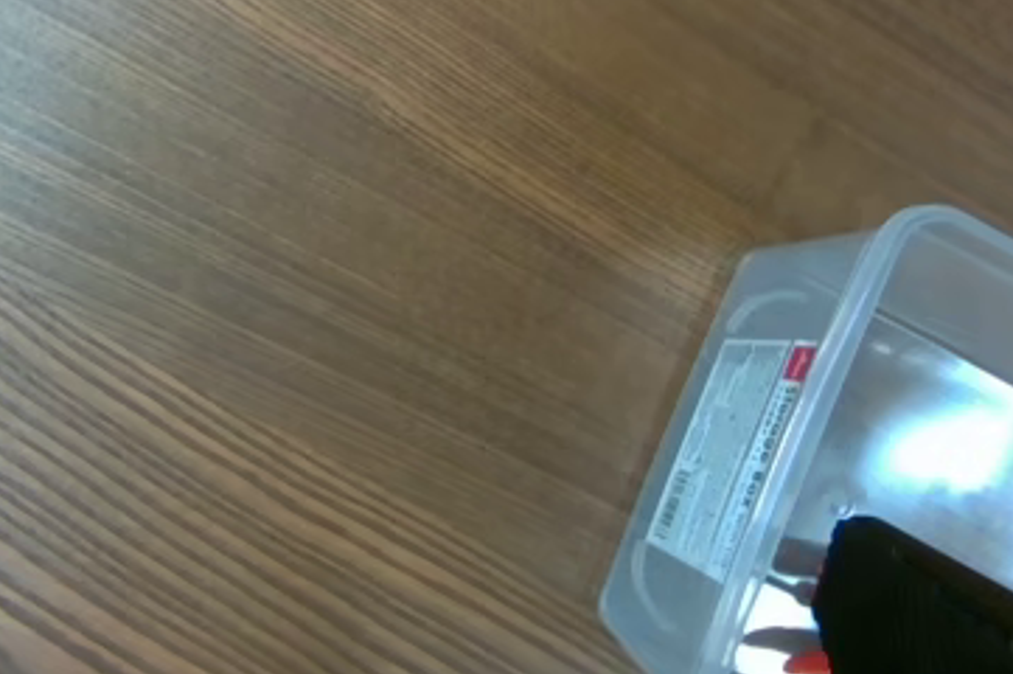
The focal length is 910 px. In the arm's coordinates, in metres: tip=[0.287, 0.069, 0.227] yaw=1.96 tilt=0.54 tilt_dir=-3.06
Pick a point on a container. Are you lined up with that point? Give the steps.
Container: pixel (935, 388)
Going straight down, the gripper lands at: (274, 368)
Offset right in the picture ≈ 0.277 m
Offset up in the picture ≈ -0.011 m
Picture right, in the arm's axes = (cos(yaw), sin(yaw)) = (cos(1.96), sin(1.96)) = (-0.379, 0.925)
Picture up, in the arm's axes = (-sin(yaw), cos(yaw)) = (-0.925, -0.379)
Move = offset right * picture right + offset up * picture up = 0.277 * (-0.379, 0.925) + (-0.011) * (-0.925, -0.379) = (-0.095, 0.260) m
Target = tip + move = (0.287, 0.069) + (-0.095, 0.260) = (0.192, 0.329) m
Distance to move = sqrt((-0.095)^2 + 0.260^2) = 0.277 m
Lined up (within 0.02 m)? 0.277 >= 0.02, so no
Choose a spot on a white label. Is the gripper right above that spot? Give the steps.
White label: pixel (753, 380)
Going straight down, the gripper lands at: (274, 368)
Offset right in the picture ≈ 0.157 m
Offset up in the picture ≈ 0.000 m
Picture right, in the arm's axes = (cos(yaw), sin(yaw)) = (cos(1.96), sin(1.96)) = (-0.379, 0.925)
Picture up, in the arm's axes = (-sin(yaw), cos(yaw)) = (-0.925, -0.379)
Move = offset right * picture right + offset up * picture up = 0.157 * (-0.379, 0.925) + 0.000 * (-0.925, -0.379) = (-0.060, 0.145) m
Target = tip + move = (0.287, 0.069) + (-0.060, 0.145) = (0.227, 0.214) m
Distance to move = sqrt((-0.060)^2 + 0.145^2) = 0.157 m
Lined up (within 0.02 m)? 0.157 >= 0.02, so no
